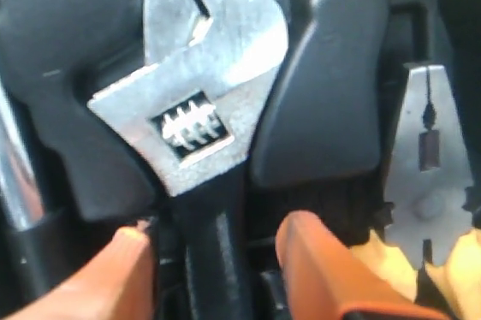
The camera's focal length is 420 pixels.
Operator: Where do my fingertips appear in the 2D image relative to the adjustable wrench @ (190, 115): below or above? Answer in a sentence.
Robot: In the 2D image, the fingertips are below the adjustable wrench @ (190, 115).
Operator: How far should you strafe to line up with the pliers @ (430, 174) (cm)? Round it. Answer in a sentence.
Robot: The off-center distance of the pliers @ (430, 174) from the gripper centerline is 6 centimeters right.
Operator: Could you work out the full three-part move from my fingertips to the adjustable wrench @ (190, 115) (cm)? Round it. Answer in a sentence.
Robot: Along the gripper's own axes, the adjustable wrench @ (190, 115) is offset from the fingertips by 1 centimeter left, 4 centimeters up and 0 centimeters forward.
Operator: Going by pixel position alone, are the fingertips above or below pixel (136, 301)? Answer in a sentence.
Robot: In the 2D image, the fingertips are above pixel (136, 301).
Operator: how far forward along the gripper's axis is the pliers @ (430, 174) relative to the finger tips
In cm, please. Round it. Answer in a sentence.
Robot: The pliers @ (430, 174) lie ahead of the gripper tips, along the gripper axis, by 1 centimeter.
